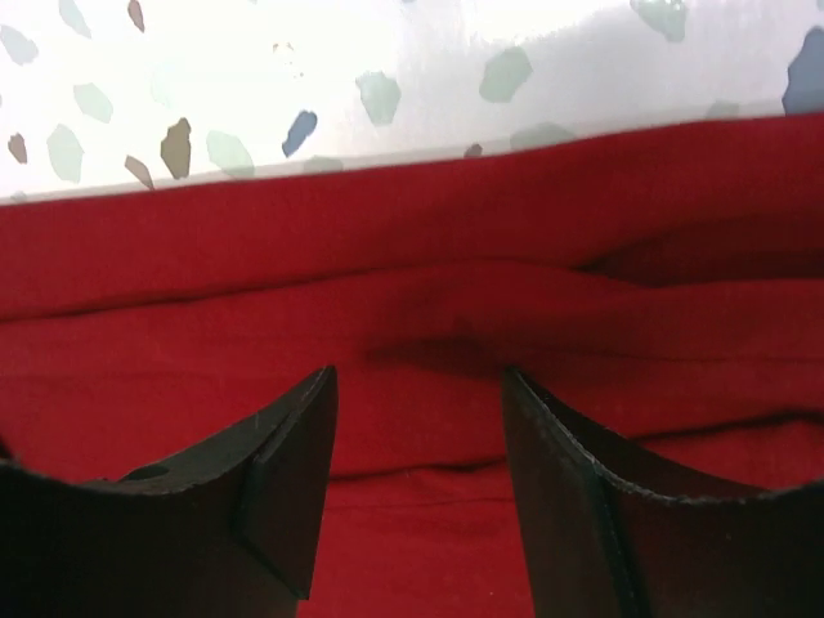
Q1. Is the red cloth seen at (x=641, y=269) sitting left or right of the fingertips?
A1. right

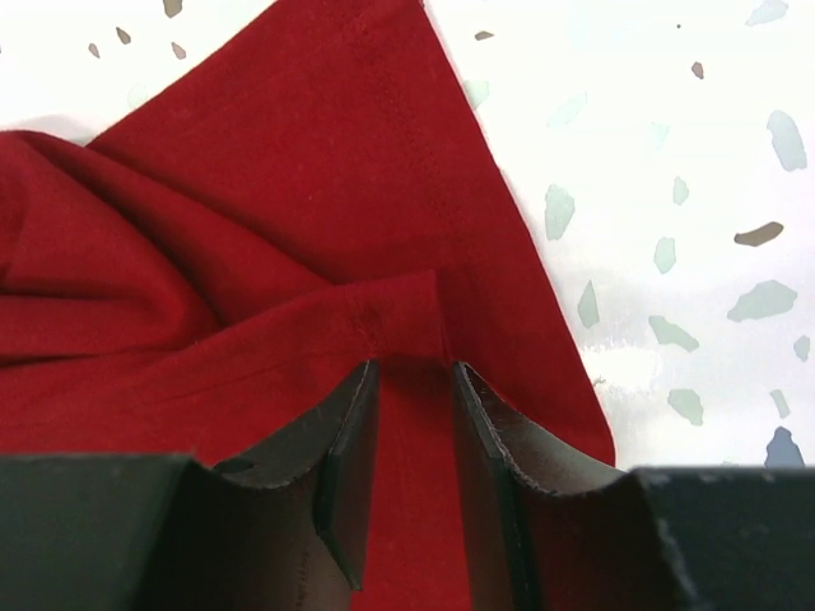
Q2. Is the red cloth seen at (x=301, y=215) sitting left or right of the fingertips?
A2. left

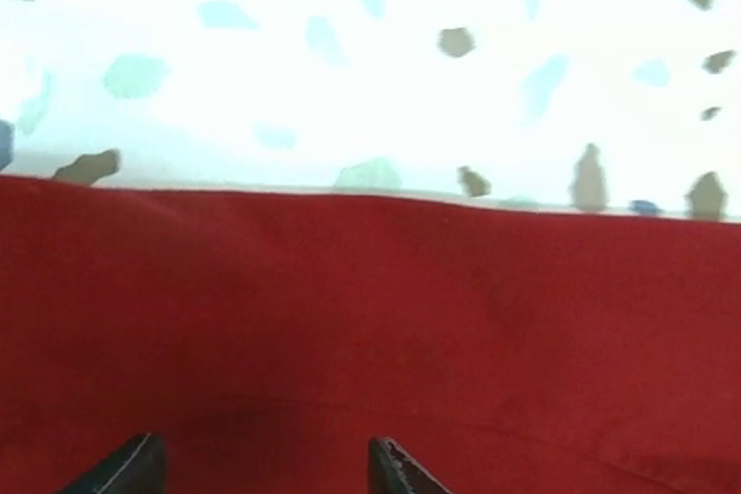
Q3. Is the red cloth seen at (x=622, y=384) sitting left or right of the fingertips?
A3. right

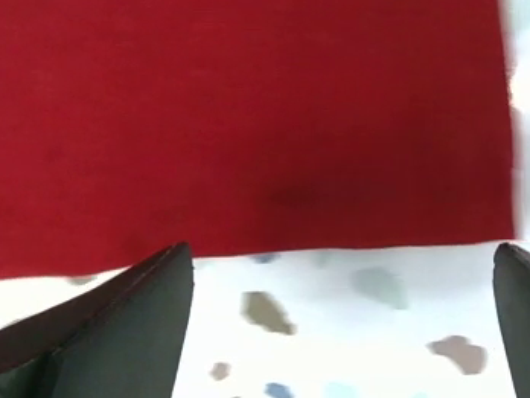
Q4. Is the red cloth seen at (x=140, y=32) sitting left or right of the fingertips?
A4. left

